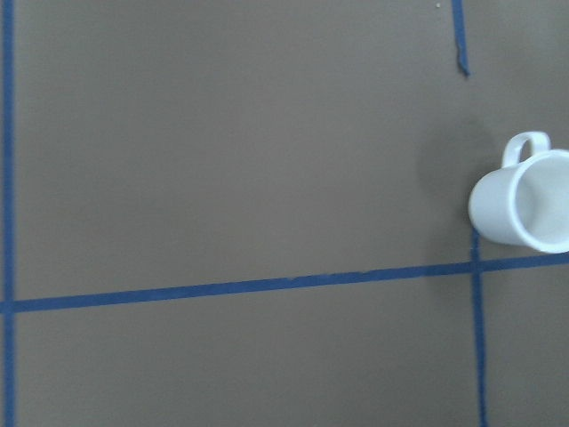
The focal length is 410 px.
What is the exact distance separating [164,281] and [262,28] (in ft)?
0.80

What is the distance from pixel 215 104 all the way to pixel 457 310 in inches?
11.23

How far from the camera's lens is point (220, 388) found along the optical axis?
35.6cm

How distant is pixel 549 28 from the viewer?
0.39 metres

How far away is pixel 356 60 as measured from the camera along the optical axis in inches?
14.86

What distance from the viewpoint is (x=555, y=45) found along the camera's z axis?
0.39 meters

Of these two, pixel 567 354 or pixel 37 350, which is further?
pixel 567 354

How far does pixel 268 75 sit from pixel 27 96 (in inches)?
8.34

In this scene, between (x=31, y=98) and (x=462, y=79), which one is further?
(x=462, y=79)

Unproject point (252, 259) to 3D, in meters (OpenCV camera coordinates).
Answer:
(-0.028, 0.039, 0.364)

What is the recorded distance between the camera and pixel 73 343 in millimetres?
351

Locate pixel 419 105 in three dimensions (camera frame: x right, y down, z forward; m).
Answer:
(0.124, -0.101, 0.379)

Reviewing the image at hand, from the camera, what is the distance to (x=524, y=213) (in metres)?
0.38

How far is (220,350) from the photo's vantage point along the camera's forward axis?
0.36m

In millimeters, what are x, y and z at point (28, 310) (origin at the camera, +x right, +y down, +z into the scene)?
(-218, 81, 350)

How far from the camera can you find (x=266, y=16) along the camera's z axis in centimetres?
37.5

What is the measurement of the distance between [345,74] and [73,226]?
276 mm

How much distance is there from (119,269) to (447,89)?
13.24 inches

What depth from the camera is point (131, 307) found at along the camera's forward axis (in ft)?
1.17

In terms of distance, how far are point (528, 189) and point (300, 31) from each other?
252 millimetres
